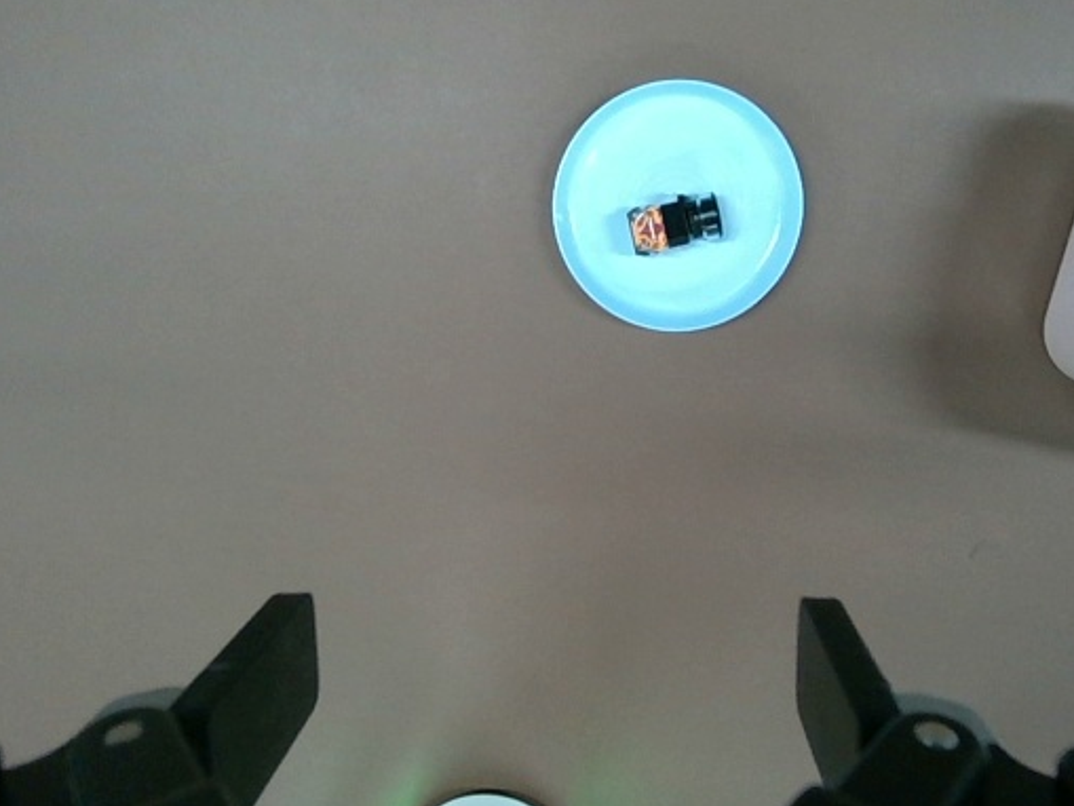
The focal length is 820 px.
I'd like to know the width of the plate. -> The plate has a width of 0.187 m.
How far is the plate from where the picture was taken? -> The plate has a depth from the camera of 0.627 m.
